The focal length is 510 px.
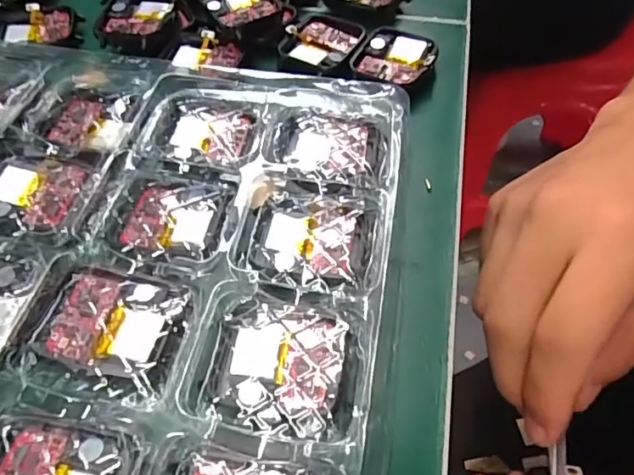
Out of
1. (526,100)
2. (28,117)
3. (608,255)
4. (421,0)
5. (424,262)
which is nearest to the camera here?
(608,255)

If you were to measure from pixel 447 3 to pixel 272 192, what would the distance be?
188 mm

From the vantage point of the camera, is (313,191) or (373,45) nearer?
(313,191)

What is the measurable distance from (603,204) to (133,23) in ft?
0.781

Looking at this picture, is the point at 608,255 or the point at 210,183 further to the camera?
the point at 210,183

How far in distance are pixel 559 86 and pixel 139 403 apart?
84.0 centimetres

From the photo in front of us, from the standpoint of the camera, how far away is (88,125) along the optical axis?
0.234 meters

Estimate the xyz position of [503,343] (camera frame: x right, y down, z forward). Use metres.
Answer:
(0.070, 0.040, 0.193)

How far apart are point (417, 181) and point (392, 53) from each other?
0.082 metres

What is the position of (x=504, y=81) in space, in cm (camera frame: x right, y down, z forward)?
(28.4, -23.7, 77.8)

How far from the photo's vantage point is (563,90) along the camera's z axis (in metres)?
0.820

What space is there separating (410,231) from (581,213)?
0.062m

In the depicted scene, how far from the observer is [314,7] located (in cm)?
30.3

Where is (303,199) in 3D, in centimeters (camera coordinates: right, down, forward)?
(-0.5, -1.5, 20.3)

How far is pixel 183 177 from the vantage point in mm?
205

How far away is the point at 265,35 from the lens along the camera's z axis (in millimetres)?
269

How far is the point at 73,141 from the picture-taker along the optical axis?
0.231 m

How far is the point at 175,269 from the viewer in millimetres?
181

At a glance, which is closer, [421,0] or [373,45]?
[373,45]

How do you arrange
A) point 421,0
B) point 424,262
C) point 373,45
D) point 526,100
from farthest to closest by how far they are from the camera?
point 526,100, point 421,0, point 373,45, point 424,262

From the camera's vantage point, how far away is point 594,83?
82.6 cm

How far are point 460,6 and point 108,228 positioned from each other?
24.1cm

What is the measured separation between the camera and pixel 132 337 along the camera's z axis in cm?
17.3
